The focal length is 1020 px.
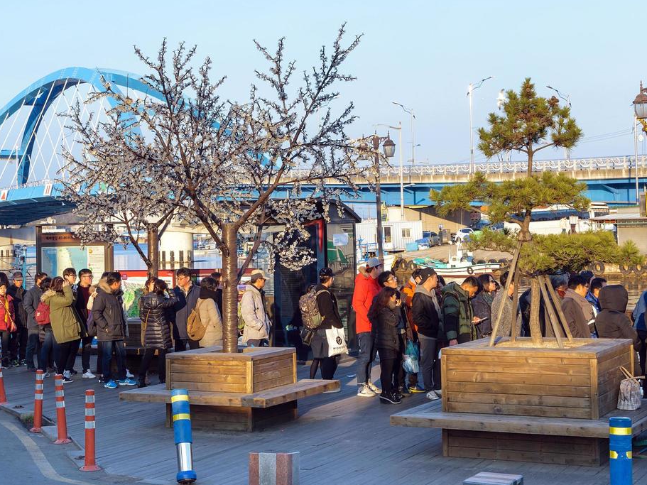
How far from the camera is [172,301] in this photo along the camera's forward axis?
1511 centimetres

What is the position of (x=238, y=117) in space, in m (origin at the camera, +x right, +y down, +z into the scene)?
(-1.46, -2.15, 17.42)

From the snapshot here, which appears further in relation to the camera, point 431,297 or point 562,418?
point 431,297

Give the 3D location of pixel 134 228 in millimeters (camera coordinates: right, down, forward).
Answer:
(-4205, -313, 22515)

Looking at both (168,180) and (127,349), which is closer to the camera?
(168,180)

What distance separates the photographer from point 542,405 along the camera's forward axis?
9834 mm

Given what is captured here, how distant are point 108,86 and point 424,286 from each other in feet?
16.8

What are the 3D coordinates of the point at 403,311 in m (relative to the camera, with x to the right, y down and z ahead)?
(1.11, 0.97, 14.51)

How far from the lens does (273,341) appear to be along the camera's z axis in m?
19.3

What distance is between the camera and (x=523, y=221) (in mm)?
33015

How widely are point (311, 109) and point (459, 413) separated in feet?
16.8

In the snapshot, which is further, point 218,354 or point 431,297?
point 431,297

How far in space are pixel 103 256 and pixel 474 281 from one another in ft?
27.1

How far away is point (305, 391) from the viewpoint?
12404 mm

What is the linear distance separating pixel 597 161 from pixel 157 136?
200 ft

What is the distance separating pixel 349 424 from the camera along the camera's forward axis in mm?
12557

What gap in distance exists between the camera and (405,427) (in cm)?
1190

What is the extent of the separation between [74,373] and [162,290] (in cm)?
412

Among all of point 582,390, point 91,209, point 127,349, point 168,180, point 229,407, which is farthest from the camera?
point 91,209

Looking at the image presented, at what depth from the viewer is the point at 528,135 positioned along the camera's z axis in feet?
118

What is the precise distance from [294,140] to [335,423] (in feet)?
12.1

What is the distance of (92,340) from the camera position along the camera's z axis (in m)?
19.7

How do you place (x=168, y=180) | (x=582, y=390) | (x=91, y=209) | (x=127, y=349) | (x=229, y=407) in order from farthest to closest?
(x=91, y=209) > (x=127, y=349) > (x=168, y=180) > (x=229, y=407) > (x=582, y=390)
